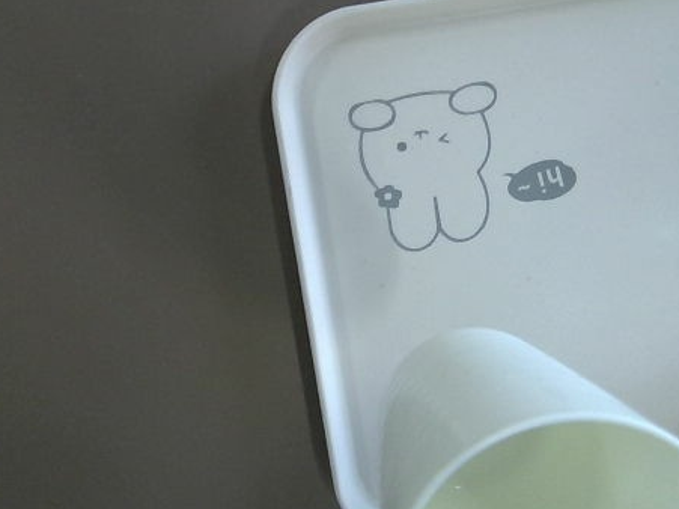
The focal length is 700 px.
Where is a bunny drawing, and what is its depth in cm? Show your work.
Pixel: (423, 167)
Edge pixels: (420, 93), (444, 238)
Size in pixels = √((444 - 420)² + (238 - 93)²) = 147 px
True size ≈ 6.0 cm
Distance from the camera = focal length · true size / size in pixels = 700 · 6.0 / 147 = 28.6 cm
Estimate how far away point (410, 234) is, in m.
0.286
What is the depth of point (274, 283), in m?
0.285
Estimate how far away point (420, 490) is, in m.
0.168
